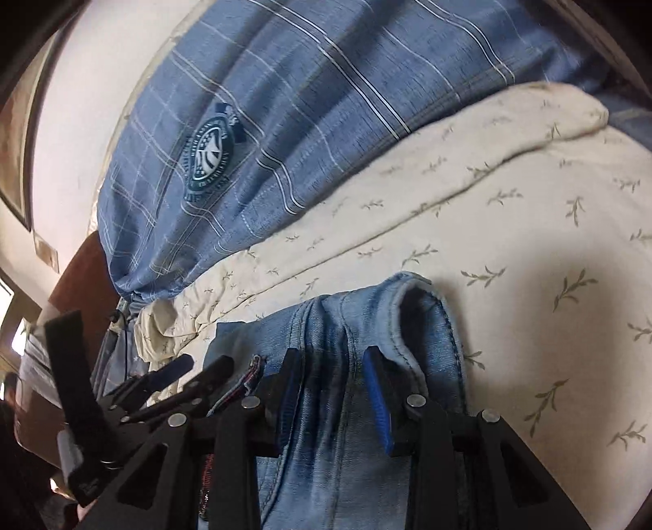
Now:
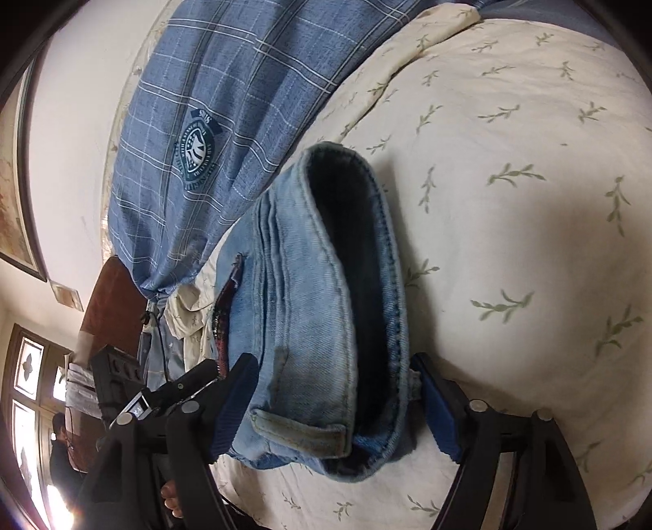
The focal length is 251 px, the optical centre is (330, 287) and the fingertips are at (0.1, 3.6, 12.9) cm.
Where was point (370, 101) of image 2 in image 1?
[466, 183]
